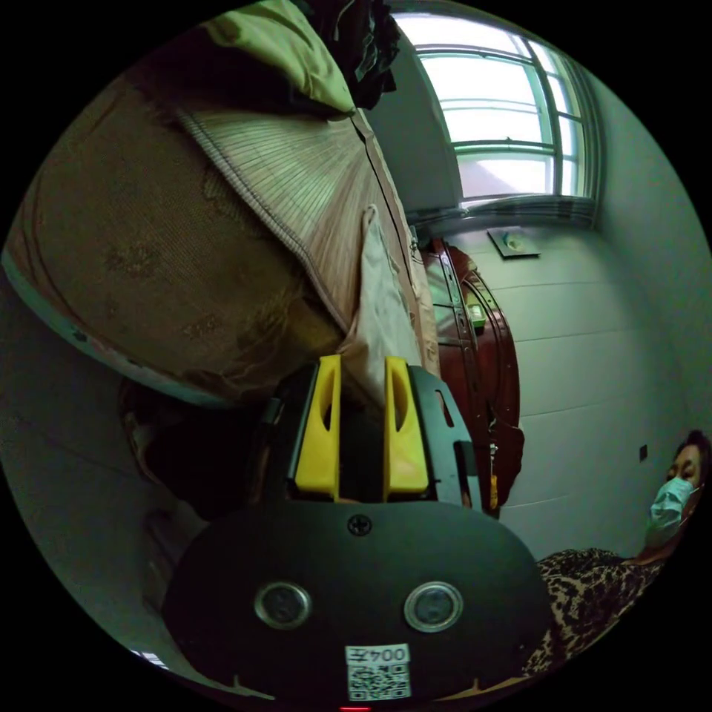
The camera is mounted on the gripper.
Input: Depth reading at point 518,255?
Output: That's 2.19 metres.
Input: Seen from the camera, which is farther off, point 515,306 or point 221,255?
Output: The farther one is point 515,306.
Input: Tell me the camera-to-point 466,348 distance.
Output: Maybe 1.65 metres.
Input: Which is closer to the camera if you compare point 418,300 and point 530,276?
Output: Point 418,300 is closer.
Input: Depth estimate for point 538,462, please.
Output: I'd estimate 1.44 metres.
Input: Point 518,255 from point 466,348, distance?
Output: I'd say 1.96 metres.
